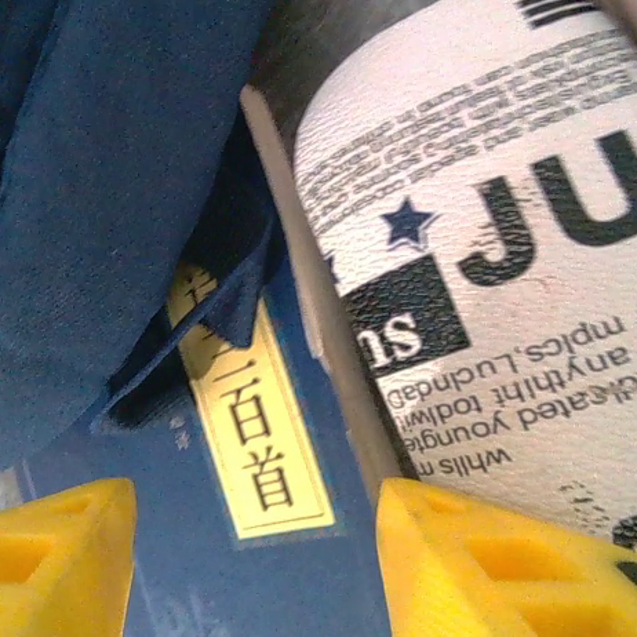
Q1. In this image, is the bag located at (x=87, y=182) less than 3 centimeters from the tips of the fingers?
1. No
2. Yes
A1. 1.

